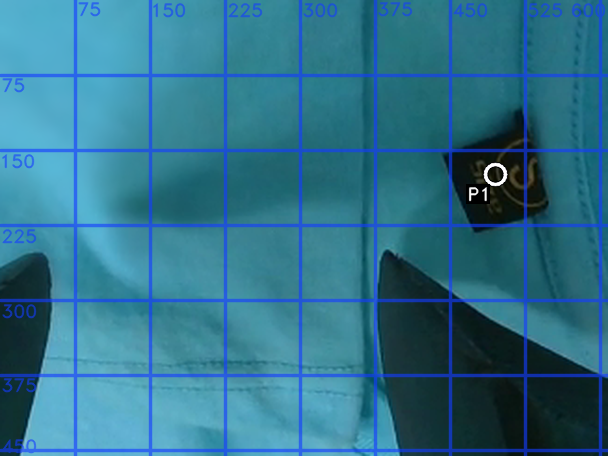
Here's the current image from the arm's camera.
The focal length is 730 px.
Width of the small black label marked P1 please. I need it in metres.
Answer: 0.015 metres
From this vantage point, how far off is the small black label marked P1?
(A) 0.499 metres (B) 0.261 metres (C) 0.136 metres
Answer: C
